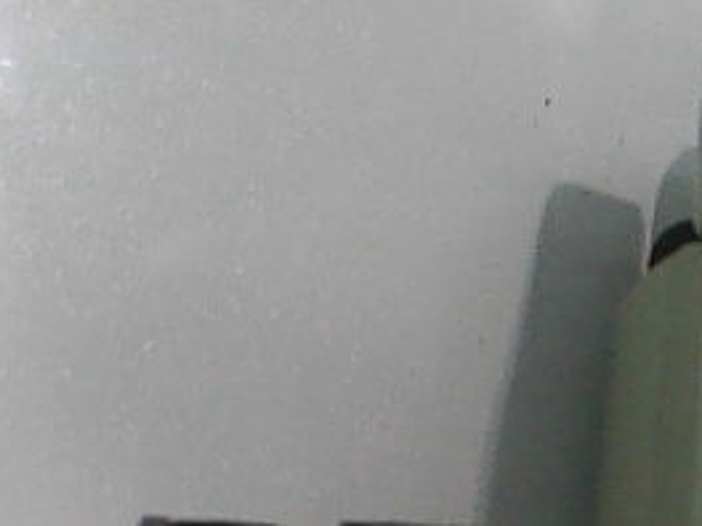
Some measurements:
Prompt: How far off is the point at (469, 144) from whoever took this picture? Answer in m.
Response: roughly 0.387 m

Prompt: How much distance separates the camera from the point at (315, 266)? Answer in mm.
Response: roughly 353 mm

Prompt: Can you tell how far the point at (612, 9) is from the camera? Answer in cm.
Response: roughly 42.5 cm

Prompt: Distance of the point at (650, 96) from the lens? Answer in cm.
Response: roughly 42.0 cm

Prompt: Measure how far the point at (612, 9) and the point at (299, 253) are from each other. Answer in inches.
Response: roughly 5.7 in

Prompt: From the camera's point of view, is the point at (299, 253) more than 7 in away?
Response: yep

